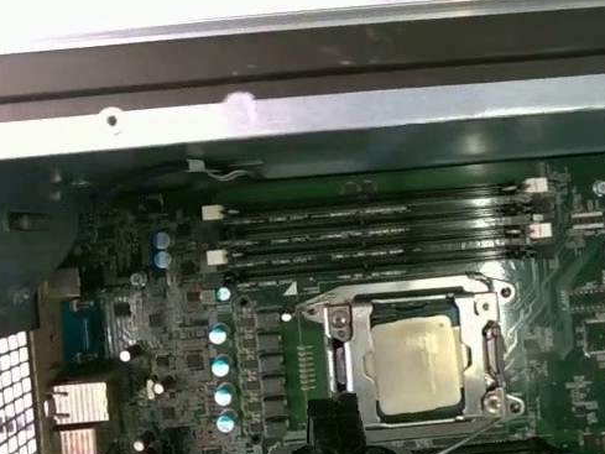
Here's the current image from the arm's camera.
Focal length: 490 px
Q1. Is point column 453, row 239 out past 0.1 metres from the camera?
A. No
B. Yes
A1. B

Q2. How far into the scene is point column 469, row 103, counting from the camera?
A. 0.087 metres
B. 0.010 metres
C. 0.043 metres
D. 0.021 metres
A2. A

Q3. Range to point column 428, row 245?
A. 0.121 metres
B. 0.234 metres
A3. B

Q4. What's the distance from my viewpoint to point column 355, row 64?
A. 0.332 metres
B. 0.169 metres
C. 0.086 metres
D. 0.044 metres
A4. C

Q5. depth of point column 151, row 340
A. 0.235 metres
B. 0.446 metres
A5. A

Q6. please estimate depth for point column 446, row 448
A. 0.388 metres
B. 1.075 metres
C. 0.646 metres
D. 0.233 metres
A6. D

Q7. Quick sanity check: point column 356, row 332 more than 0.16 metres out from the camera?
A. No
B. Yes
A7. B

